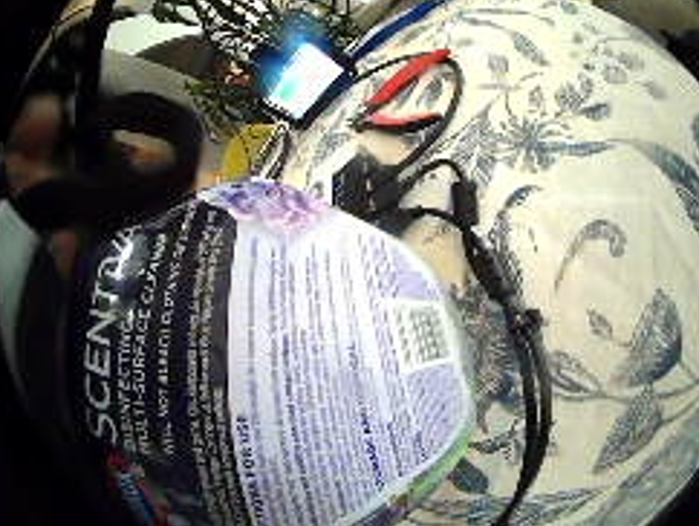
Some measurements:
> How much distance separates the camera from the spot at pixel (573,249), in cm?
6.8 centimetres
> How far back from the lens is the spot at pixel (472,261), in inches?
4.0 inches
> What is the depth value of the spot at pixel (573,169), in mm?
68 millimetres
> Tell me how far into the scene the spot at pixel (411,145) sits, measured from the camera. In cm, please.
15.7 centimetres
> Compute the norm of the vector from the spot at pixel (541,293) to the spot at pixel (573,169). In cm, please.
6.8 centimetres
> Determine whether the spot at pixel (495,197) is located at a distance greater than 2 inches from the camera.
yes
